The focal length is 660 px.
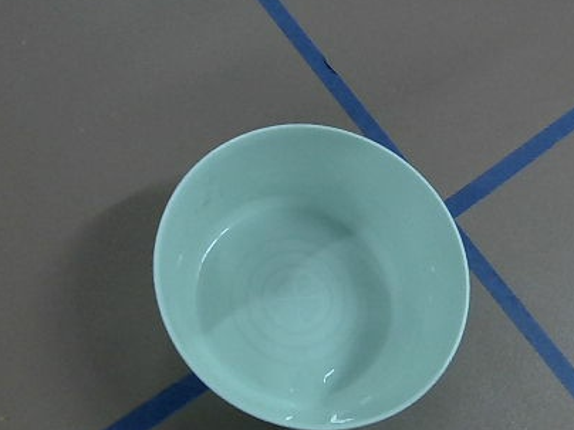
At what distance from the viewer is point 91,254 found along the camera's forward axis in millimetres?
277

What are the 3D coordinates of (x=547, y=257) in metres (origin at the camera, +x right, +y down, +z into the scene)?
(0.129, 0.021, 0.318)

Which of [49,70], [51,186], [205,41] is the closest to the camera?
[51,186]

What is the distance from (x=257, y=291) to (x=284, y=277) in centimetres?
1.4

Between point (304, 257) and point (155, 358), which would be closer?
point (155, 358)

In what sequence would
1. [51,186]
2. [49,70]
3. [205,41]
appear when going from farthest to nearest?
[205,41] → [49,70] → [51,186]

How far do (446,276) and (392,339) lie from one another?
0.125 feet

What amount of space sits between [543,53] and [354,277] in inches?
7.25

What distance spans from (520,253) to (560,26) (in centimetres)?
15.1

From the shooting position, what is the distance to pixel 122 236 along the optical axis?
0.283 meters

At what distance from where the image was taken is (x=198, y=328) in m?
0.267

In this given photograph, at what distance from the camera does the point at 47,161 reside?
0.951 feet

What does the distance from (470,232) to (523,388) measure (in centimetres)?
7.7

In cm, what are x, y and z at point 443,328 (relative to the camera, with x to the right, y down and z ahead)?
(6.1, 4.4, 25.2)

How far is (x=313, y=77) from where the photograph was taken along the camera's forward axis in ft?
1.099

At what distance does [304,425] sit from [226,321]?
5.9 cm

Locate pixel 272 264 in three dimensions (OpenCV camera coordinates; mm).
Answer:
(-6, 22, 286)

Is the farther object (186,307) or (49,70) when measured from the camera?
(49,70)

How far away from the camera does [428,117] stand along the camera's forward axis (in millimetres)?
338

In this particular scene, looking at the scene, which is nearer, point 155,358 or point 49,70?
point 155,358

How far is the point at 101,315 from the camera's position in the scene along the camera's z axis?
267mm

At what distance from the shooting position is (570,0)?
39.2 centimetres

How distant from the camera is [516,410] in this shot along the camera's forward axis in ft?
0.930
